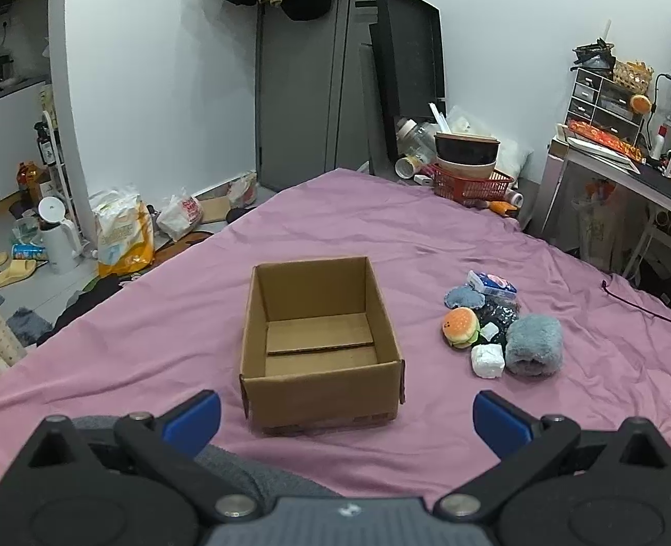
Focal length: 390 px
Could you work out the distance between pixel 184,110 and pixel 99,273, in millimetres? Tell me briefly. About 746 millimetres, straight-line.
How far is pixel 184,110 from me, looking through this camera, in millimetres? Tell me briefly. Depth: 1433 millimetres.
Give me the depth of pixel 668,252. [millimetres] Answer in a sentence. The depth is 912 millimetres.
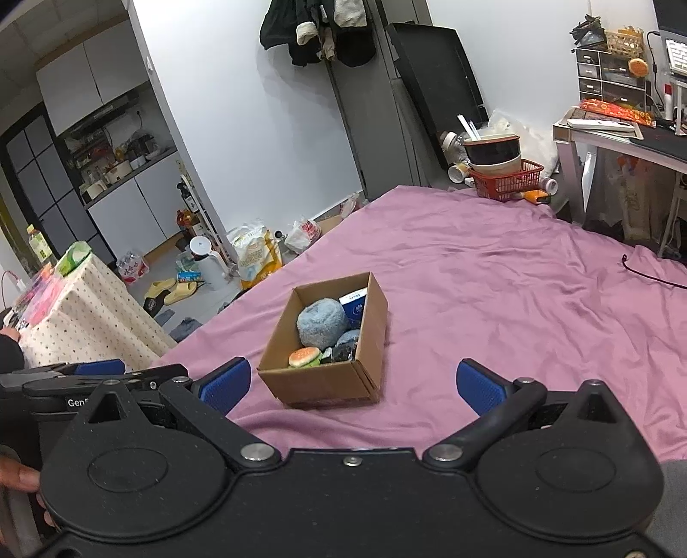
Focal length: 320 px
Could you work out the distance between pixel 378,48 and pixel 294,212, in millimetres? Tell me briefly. About 1001 millimetres, straight-line.
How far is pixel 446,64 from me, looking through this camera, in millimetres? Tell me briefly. Depth: 915 millimetres.
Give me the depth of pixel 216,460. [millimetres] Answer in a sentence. The depth is 50 millimetres.
